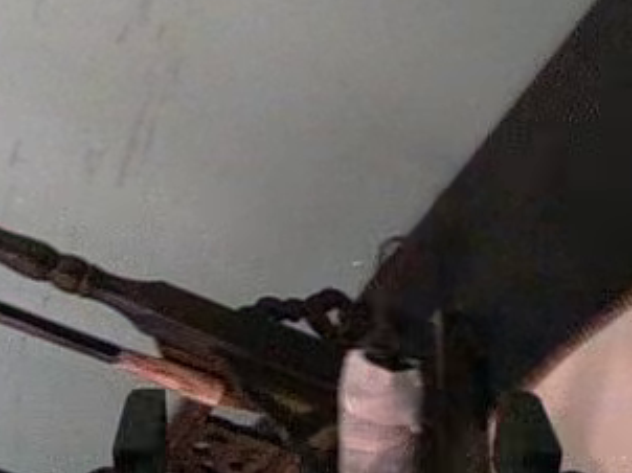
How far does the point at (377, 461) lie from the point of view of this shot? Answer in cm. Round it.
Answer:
15 centimeters
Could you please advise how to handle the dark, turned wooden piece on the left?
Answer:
Grip it gently but firmly along a smooth section, taking care not to knock it against the things around it.
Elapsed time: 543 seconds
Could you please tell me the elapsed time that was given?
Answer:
543 seconds
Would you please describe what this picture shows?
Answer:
A blurry close-up shows dark, carved or turned wooden pieces and a whitish wrapped-looking object against a pale grey surface, with a broad dark shape on the right and two dark gripper fingertips at the bottom.
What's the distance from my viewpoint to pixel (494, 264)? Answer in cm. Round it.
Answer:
36 centimeters
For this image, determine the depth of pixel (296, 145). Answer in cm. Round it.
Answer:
43 centimeters
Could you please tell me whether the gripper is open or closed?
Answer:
It is open.
